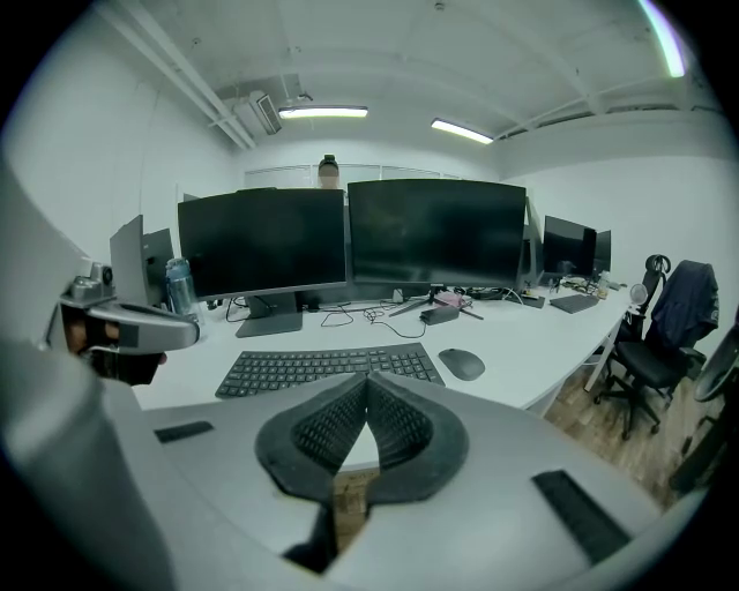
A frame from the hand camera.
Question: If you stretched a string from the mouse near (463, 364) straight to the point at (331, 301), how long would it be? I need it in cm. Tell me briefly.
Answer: About 53.6 cm.

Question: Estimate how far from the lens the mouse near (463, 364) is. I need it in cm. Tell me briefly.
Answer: Estimated at 30.7 cm.

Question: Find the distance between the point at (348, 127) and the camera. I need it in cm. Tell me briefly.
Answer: About 238.5 cm from the camera.

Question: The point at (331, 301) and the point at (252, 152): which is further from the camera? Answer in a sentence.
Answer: I think the point at (252, 152).

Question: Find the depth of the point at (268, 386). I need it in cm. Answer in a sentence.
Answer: I'd say 26.6 cm.

